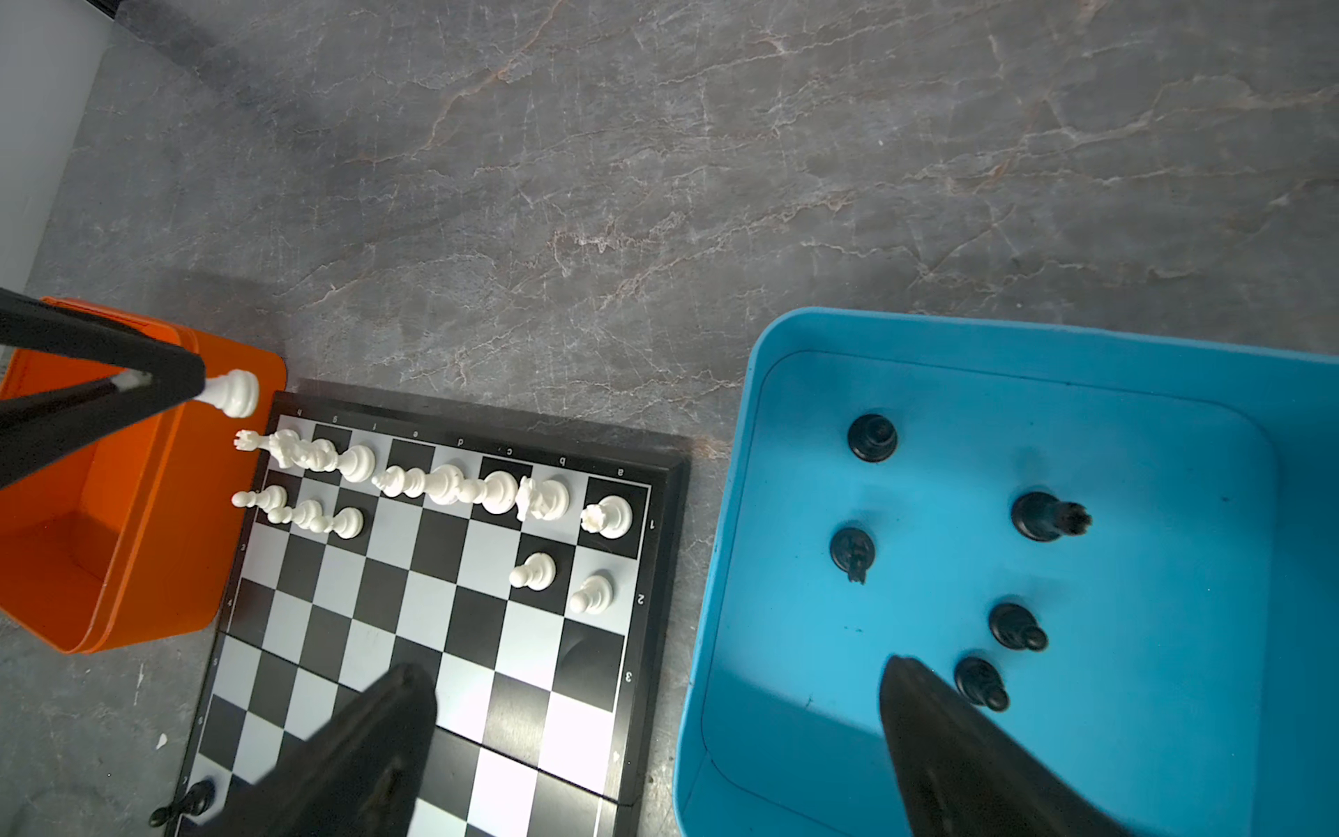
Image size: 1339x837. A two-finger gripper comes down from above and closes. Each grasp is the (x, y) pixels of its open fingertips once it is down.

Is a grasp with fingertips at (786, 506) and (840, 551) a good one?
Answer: No

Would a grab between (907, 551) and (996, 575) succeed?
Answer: No

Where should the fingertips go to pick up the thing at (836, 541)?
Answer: [[809, 538], [889, 562]]

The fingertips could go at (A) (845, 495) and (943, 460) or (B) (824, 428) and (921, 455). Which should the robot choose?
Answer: B

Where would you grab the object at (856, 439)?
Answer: [[796, 429], [955, 451]]

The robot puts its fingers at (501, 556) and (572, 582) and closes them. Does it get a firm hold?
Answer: Yes

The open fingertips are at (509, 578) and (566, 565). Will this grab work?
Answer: Yes

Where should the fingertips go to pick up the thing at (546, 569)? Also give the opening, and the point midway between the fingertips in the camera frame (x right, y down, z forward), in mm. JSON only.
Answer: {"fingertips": [[524, 600], [552, 549]], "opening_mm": 26, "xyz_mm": [-55, 71, 222]}

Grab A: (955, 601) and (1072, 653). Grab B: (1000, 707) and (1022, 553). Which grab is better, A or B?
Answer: A

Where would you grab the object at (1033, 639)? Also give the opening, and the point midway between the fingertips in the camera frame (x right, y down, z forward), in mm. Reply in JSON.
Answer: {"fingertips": [[964, 605], [1061, 649]], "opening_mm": 33, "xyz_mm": [136, 75, 177]}

